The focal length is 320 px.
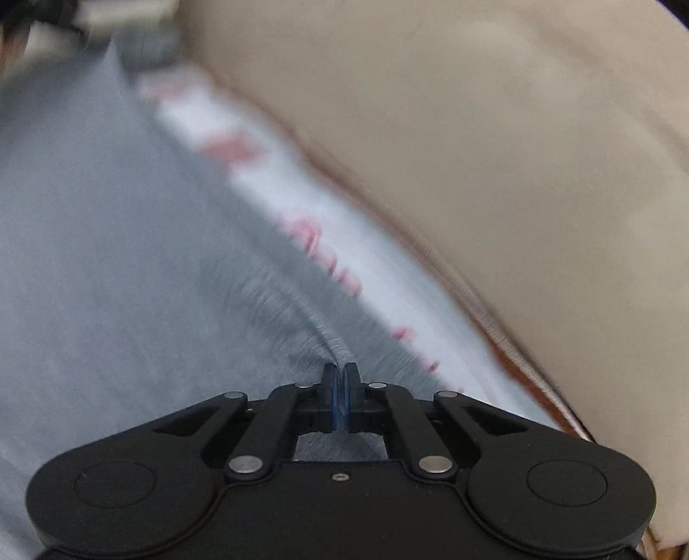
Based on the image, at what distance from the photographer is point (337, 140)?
1.018 feet

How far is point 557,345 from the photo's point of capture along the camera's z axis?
26.8cm

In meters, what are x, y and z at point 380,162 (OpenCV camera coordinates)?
(0.041, -0.131, 0.297)

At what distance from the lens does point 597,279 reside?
216 millimetres

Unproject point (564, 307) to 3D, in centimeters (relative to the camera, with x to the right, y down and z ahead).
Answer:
(21.5, 1.3, 24.8)

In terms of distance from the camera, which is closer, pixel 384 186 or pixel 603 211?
pixel 603 211

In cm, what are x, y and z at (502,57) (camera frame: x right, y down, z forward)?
(12.9, -18.7, 17.4)

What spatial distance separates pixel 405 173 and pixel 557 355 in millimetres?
243

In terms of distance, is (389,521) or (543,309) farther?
(543,309)

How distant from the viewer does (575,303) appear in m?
0.240

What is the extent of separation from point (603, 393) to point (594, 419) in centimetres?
3.9

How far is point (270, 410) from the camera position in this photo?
0.261ft

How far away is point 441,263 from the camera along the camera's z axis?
309 millimetres

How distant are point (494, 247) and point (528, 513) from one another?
27.1cm

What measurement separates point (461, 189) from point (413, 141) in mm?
63

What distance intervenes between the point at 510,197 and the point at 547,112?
0.084 meters

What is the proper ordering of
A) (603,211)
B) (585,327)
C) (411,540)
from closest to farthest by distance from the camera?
(411,540) < (603,211) < (585,327)

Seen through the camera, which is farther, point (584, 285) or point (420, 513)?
point (584, 285)

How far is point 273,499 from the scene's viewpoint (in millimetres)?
46

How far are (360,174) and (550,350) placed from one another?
0.895 ft

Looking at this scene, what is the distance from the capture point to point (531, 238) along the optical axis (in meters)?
0.243

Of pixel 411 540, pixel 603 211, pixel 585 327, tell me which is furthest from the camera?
pixel 585 327

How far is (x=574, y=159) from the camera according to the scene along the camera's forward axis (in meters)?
0.185
